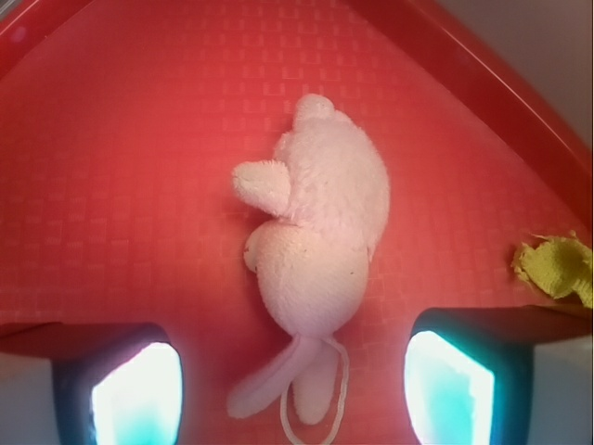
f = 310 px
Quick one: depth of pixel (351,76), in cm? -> 13.2 cm
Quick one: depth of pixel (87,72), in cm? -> 11.9 cm
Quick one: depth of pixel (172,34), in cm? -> 12.6 cm
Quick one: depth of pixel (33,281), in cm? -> 10.3 cm
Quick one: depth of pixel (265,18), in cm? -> 13.3 cm
